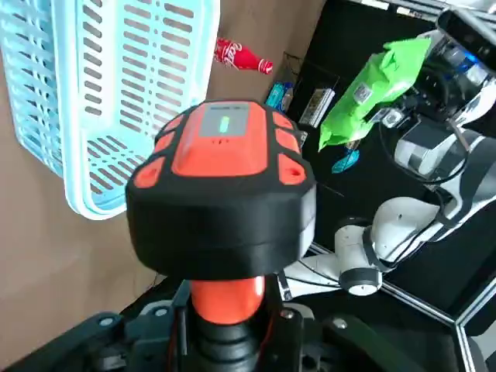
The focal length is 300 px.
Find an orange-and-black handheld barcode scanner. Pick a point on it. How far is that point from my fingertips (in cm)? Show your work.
Where the fingertips would meet: pixel (233, 287), depth ≈ 15.6 cm
Orange-and-black handheld barcode scanner: pixel (221, 198), depth ≈ 8.7 cm
Forward = object depth - fingertip depth = 8.7 - 15.6 = -6.9 cm
Right of the fingertips ≈ 0.0 cm
Down from the fingertips ≈ -4.8 cm
Straight-line distance = √(forward² + right² + down²) = √((-6.9)² + 0.0² + (-4.8)²) = 8.4 cm
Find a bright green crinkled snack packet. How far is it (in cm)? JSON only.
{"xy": [390, 73], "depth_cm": 29.5}
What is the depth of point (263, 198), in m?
0.088
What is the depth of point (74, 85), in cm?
29.2
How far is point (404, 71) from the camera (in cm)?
29.6
